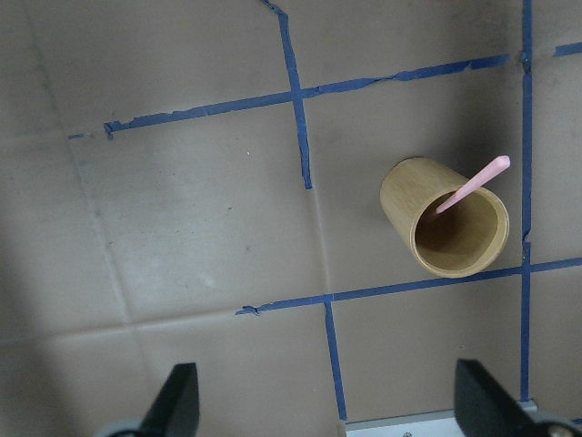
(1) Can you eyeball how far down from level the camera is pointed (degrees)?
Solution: 72°
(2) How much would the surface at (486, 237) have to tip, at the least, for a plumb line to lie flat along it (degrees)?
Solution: 2°
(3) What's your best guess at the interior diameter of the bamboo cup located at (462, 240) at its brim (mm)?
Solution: 74 millimetres
